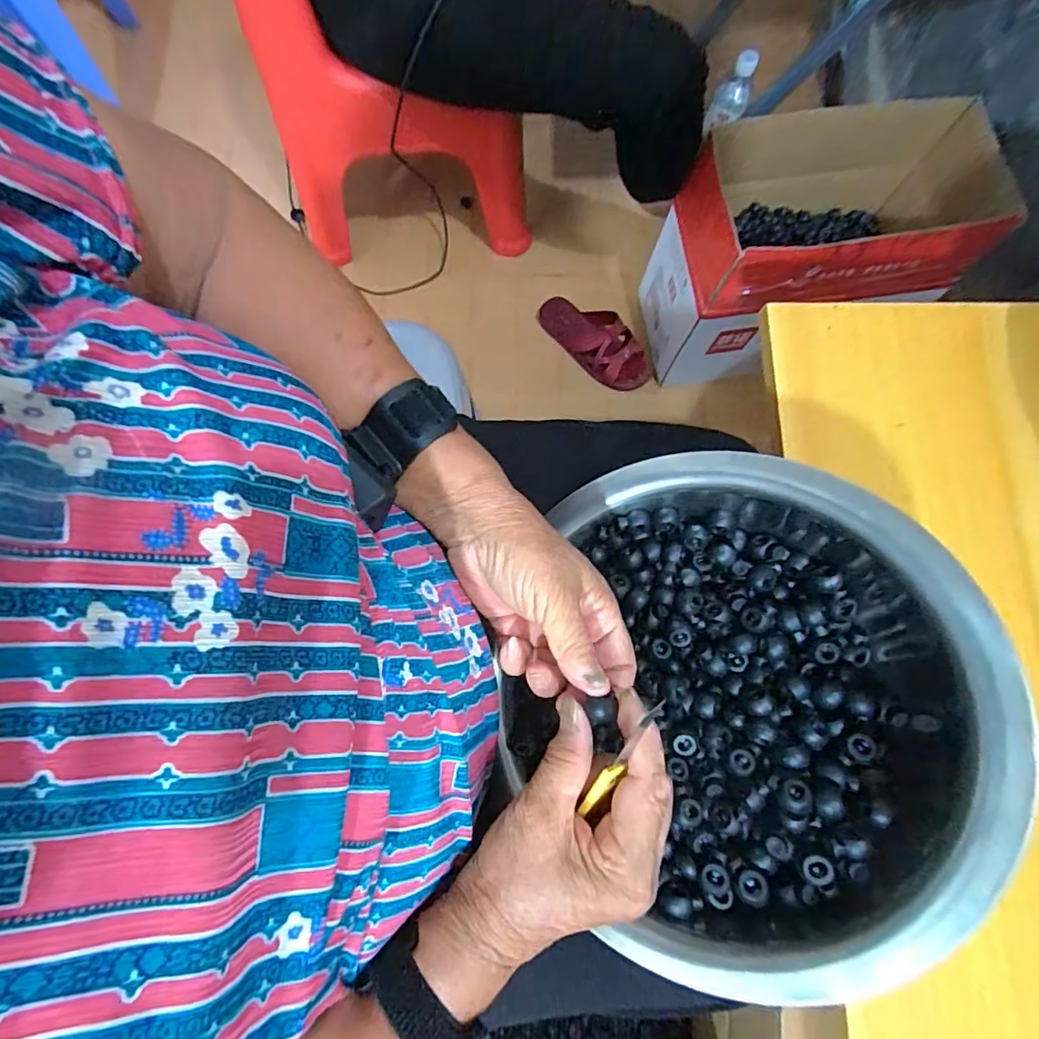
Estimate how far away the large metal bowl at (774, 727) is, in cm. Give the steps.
Edges: (781, 457), (781, 1008)
Physical size ≈ 36.3 cm
Size in the image = 1008 − 457 = 551 px
Focal length ≈ 520 px
Depth = focal length × physical size ÷ size in the image = 520 × 36.3 ÷ 551 = 34.3 cm
